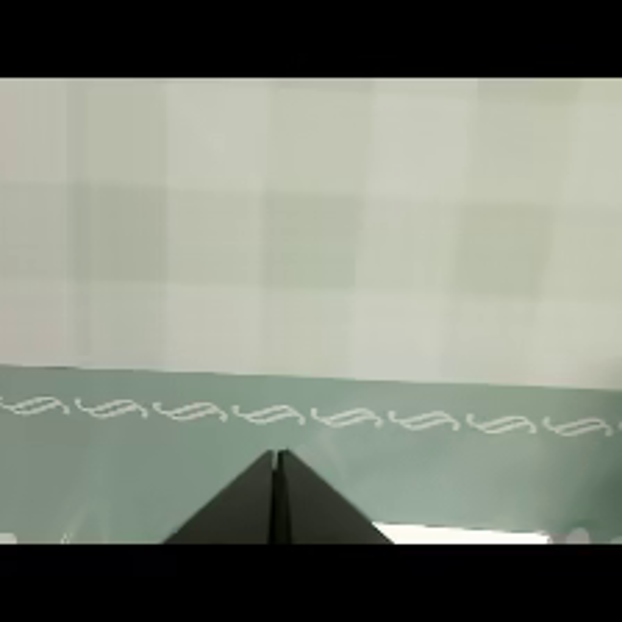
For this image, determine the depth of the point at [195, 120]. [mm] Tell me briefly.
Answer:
The point at [195, 120] sits 259 mm from the camera.
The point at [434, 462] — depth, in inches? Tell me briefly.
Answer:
The point at [434, 462] is at a depth of 12.3 in.
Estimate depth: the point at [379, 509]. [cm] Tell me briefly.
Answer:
From the viewpoint of this photo, the point at [379, 509] is 32.0 cm away.
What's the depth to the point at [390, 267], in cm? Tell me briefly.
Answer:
The depth of the point at [390, 267] is 28.1 cm.
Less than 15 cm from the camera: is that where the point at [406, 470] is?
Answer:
No.
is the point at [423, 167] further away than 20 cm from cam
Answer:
Yes.
